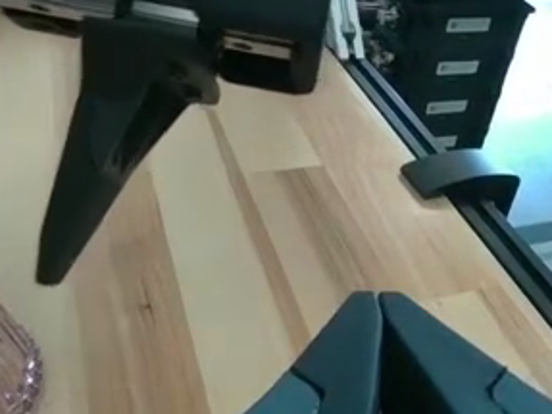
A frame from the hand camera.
Operator: Find the real distance, not the image one, between the point at (458,77) and the point at (547,258). (in inches) No need to be exact.
Robot: Straight-line distance, the point at (458,77) to the point at (547,258): 46 in.
Operator: Depth comparison between the point at (225,207) and the point at (0,118): which is farther?
Robot: Of the point at (225,207) and the point at (0,118), the more remote from the camera is the point at (0,118).
Operator: In three-dimensional space, how far apart are the point at (225,207) and the point at (339,66) in inches? No need to be exact.
Robot: The point at (225,207) and the point at (339,66) sit about 7 in from each other.
